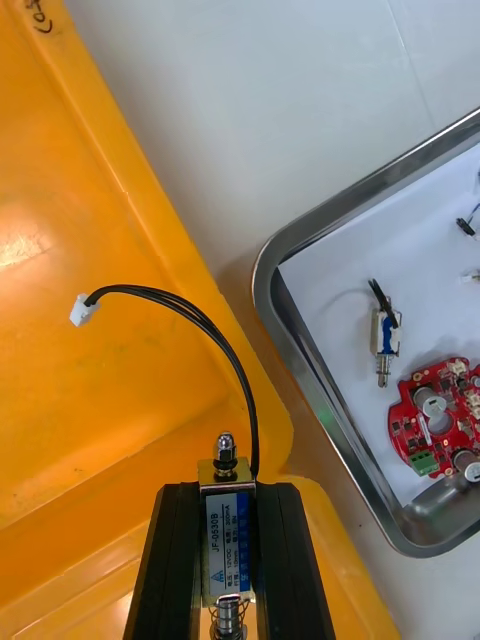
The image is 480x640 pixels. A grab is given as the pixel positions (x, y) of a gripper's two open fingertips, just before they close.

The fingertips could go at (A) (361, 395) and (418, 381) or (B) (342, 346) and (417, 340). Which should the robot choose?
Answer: B

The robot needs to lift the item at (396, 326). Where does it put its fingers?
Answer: [[354, 338], [416, 332]]

